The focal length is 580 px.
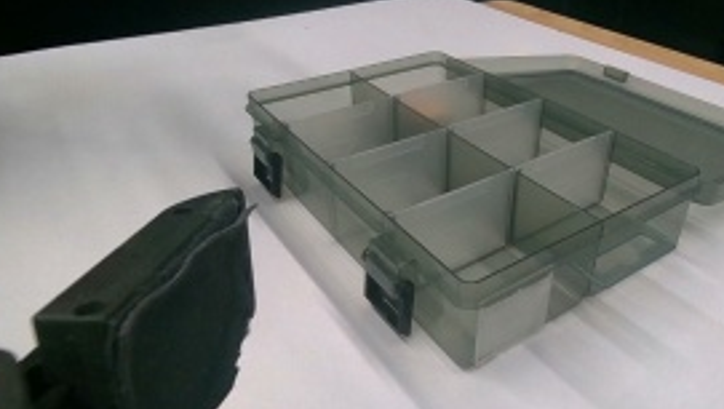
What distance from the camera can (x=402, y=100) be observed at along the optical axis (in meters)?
0.314

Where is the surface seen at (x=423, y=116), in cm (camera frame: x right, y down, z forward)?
(3.2, -4.5, 29.5)

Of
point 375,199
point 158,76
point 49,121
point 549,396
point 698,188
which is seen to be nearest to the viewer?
point 549,396

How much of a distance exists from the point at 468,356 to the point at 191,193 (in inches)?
7.03

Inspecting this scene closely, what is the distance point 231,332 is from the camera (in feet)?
0.286

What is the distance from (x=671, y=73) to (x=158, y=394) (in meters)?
0.476

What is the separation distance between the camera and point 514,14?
64.9cm

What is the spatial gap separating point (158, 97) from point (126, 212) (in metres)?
0.148

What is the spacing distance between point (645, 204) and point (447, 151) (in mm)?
98

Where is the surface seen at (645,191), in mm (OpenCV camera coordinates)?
(133, -6, 259)

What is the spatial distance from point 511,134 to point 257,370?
0.171 meters

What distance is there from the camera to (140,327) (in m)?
0.065

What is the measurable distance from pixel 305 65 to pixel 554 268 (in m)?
0.331

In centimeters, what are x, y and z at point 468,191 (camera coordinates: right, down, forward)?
(4.3, -0.5, 22.7)

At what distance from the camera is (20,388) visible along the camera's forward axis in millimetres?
61

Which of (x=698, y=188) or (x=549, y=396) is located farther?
(x=698, y=188)

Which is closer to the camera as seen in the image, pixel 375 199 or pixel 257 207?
pixel 375 199

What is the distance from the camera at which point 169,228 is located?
82 mm

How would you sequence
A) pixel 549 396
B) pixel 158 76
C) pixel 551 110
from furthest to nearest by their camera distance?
pixel 158 76, pixel 551 110, pixel 549 396

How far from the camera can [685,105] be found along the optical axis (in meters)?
0.367

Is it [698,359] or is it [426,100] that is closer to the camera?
[698,359]

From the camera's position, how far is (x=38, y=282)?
0.260 m

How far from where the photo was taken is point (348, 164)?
25.4 cm
